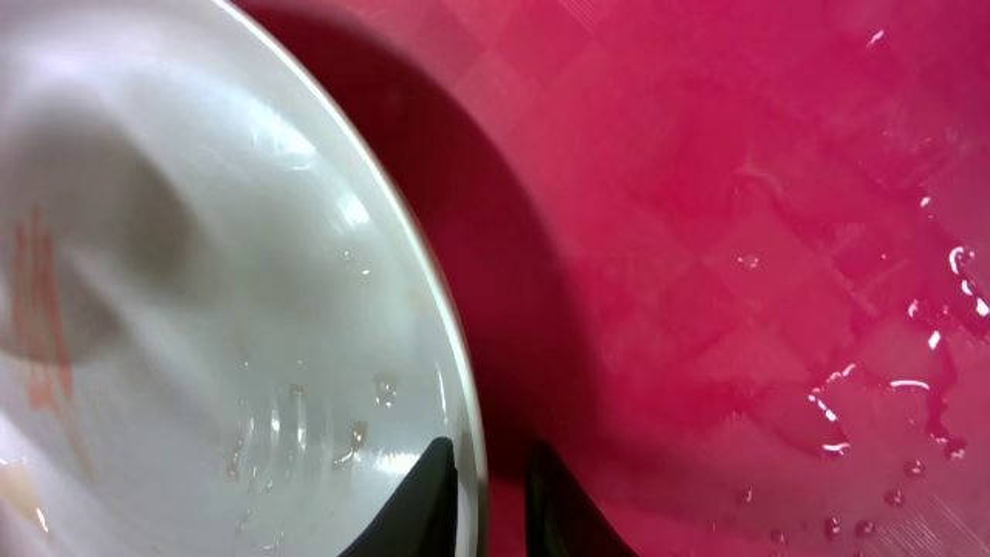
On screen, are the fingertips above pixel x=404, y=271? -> No.
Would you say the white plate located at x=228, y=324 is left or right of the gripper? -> The white plate located at x=228, y=324? left.
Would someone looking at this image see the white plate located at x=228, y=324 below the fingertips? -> No.
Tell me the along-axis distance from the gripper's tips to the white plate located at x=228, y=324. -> Around 22 mm forward.
